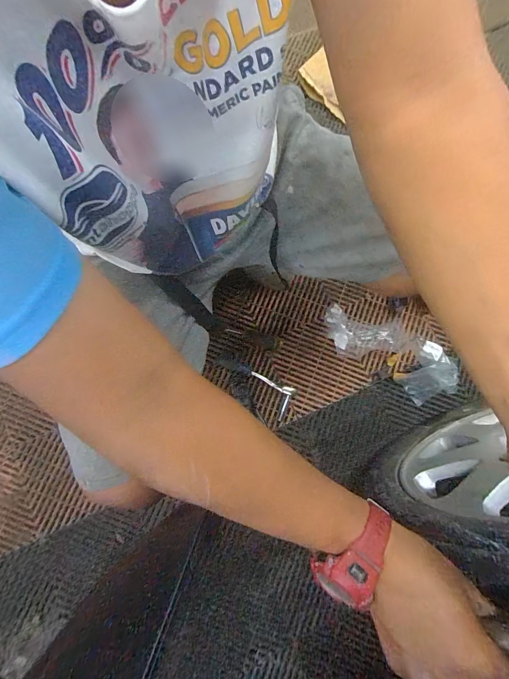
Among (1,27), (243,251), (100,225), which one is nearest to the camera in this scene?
(1,27)

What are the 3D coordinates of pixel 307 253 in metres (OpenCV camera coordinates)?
(0.080, -0.131, 0.476)

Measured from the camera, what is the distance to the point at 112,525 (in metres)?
0.67

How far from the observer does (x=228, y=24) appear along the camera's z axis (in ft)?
0.68

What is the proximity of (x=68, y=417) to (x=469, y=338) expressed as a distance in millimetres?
276

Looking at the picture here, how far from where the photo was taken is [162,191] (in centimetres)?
31.4

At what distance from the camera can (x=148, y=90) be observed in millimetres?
253

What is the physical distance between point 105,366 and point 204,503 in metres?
0.12

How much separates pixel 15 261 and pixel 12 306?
23 millimetres

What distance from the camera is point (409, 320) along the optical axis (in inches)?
31.18

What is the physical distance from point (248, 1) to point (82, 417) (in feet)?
0.93

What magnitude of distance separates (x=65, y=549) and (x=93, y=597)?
108 millimetres

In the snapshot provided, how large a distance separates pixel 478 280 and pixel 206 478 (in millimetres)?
226

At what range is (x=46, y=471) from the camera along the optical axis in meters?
0.69

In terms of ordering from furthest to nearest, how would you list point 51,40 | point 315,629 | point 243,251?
point 315,629
point 243,251
point 51,40

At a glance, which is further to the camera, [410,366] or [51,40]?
[410,366]

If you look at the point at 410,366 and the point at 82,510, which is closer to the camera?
the point at 82,510

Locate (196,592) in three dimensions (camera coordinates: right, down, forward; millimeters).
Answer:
(-125, 542, 673)

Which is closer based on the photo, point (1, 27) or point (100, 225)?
point (1, 27)

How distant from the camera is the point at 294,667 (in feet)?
2.06

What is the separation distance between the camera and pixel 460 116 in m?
0.19

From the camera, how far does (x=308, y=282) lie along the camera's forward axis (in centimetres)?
81.3

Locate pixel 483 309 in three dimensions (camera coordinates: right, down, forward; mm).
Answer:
(154, -20, 212)
